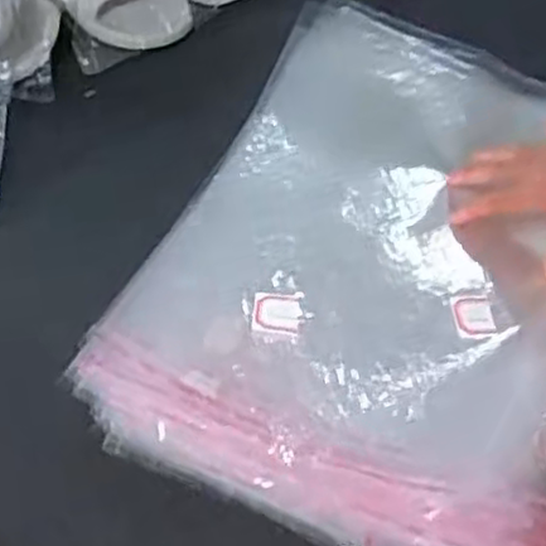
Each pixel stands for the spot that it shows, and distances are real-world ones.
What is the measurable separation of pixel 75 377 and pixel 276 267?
0.167 m

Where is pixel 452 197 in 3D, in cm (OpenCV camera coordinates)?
(14.6, -6.2, 67.9)

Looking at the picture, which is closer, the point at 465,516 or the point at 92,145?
the point at 465,516

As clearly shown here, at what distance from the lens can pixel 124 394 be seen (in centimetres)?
57.9

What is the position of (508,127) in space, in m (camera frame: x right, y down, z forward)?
(0.201, -0.123, 0.705)

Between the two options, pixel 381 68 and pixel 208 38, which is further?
pixel 208 38

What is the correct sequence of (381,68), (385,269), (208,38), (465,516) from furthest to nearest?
(208,38) → (381,68) → (385,269) → (465,516)

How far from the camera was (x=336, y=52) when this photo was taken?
73.8cm

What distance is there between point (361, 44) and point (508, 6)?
10.71 inches

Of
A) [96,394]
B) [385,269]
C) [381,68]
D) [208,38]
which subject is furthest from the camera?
[208,38]

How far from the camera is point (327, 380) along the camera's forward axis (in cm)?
58.7

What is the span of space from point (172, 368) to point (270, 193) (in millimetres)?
174

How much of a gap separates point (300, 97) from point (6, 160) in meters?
0.274

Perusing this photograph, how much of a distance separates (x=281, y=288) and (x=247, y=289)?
27 millimetres

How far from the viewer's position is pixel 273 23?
2.799 ft

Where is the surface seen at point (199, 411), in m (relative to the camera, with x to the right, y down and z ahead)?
(-0.048, 0.091, 0.566)

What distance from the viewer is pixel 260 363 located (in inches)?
23.42

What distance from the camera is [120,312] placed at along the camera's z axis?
60.7cm

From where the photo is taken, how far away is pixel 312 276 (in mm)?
641

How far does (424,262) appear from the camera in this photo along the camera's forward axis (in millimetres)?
650

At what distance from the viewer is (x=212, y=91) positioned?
0.839 meters

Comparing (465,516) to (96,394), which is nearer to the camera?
(465,516)

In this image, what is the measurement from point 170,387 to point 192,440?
0.127ft
